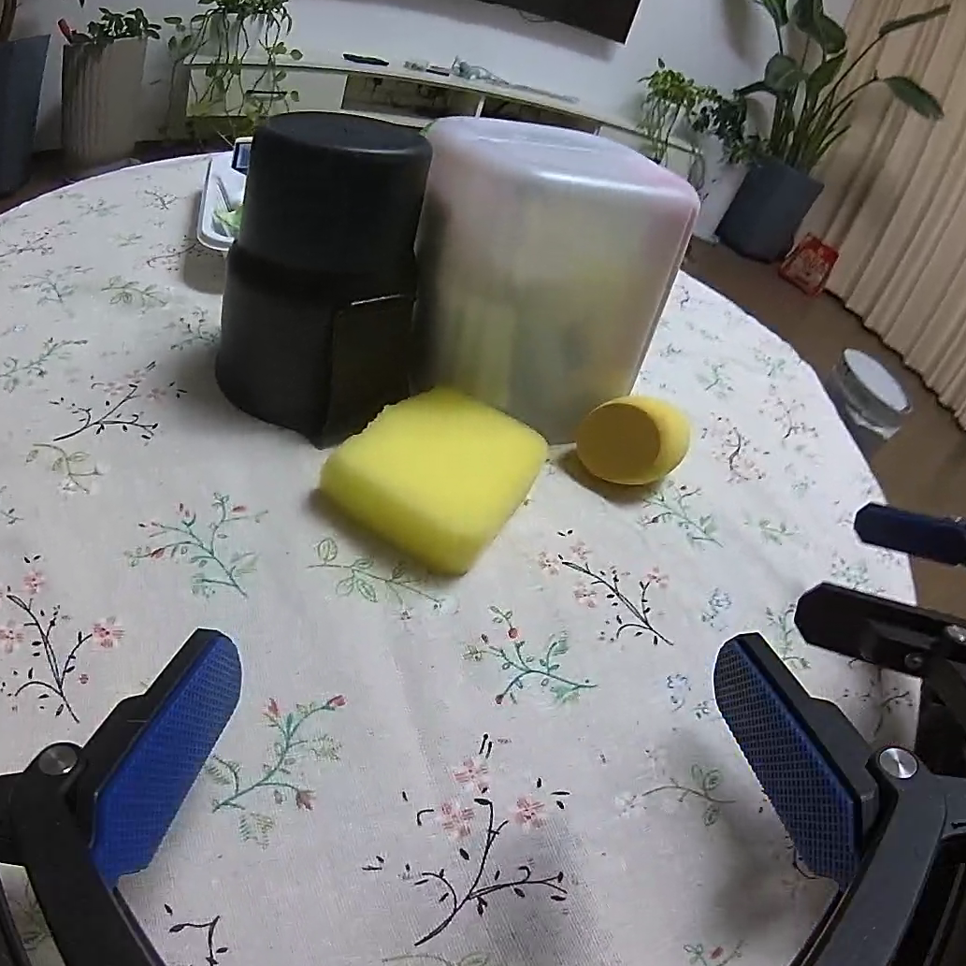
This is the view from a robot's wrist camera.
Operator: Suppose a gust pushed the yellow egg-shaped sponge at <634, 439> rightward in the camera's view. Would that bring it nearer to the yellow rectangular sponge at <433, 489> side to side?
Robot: no
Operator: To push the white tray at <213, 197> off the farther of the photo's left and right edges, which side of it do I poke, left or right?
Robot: left
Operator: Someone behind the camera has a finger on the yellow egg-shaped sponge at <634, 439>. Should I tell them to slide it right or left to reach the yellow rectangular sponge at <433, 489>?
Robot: left
